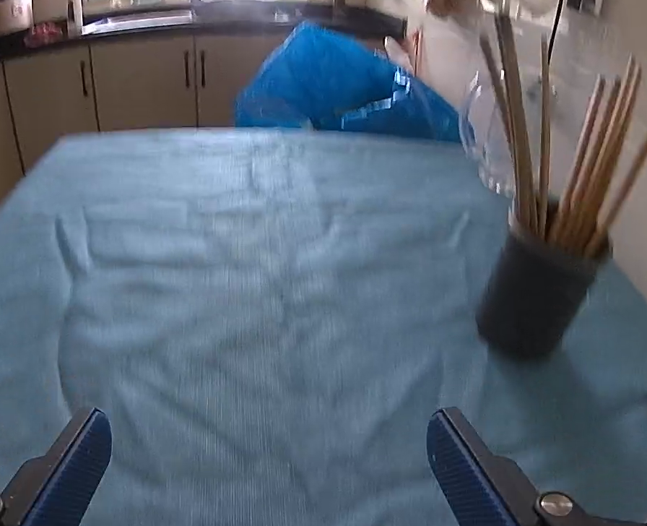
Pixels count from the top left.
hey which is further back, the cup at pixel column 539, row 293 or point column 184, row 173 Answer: point column 184, row 173
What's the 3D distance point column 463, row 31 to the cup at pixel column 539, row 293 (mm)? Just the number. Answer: 975
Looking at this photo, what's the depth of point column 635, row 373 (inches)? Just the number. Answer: 12.1
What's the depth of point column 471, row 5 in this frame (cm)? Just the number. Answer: 93.4
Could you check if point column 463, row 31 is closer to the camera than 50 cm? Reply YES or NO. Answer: NO
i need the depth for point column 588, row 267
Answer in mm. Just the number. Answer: 251
